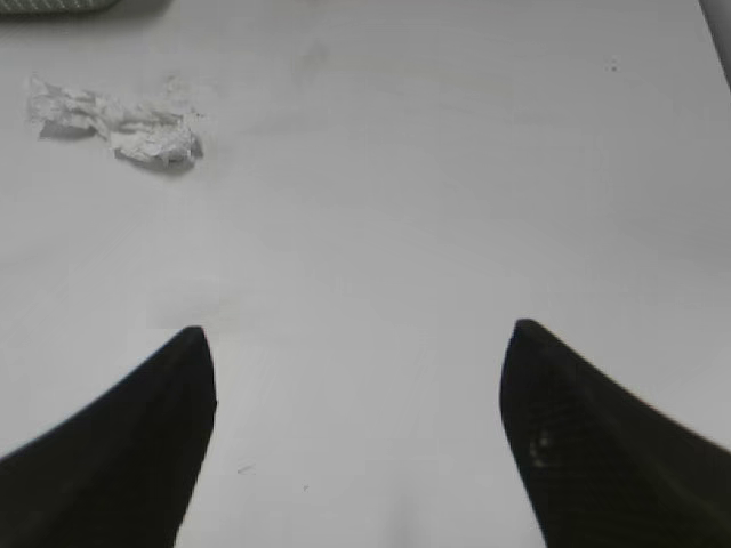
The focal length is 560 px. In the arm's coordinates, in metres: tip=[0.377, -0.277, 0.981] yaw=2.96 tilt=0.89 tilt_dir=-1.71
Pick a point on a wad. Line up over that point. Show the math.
Wad: pixel (115, 120)
Spot straight below the gripper: (377, 469)
Gap right in the picture ≈ -0.171 m
Gap up in the picture ≈ 0.224 m
Picture right, in the arm's axes = (cos(yaw), sin(yaw)) = (cos(2.96), sin(2.96)) = (-0.984, 0.181)
Picture up, in the arm's axes = (-sin(yaw), cos(yaw)) = (-0.181, -0.984)
Move = gap right × picture right + gap up × picture up = -0.171 × (-0.984, 0.181) + 0.224 × (-0.181, -0.984) = (0.128, -0.251) m
New position = tip + move = (0.377, -0.277) + (0.128, -0.251) = (0.505, -0.528) m
Length of the move = √(0.128² + (-0.251)²) = 0.282 m
Lined up before the move (within 0.02 m)? 0.282 ≥ 0.02, so no
